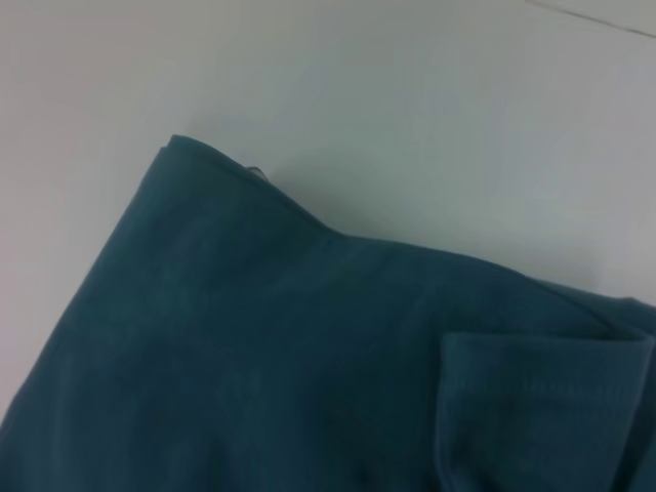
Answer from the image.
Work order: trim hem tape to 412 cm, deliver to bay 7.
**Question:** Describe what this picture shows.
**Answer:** A piece of dark teal fabric, possibly a garment, lies against a plain pale grey-white surface.

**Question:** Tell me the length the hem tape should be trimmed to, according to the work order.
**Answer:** The hem tape should be trimmed to 412 cm.

**Question:** Say whether pixel (328, 315) is located less than 10 cm from the camera that shot this. Answer in JSON.
**Answer:** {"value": false}

**Question:** How far away does pixel (472, 82) sit from the point where this was shot? [cm] A rough figure will do. Answer in JSON.
**Answer:** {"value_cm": 31}

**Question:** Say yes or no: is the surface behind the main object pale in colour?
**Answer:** Yes, it is pale.

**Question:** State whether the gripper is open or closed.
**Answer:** Can't tell; no gripper is visible.

**Question:** Say which is nearer to the lens: pixel (130, 227) or the shirt at (257, 359). Answer in JSON.
**Answer:** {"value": "shirt at (257, 359)"}

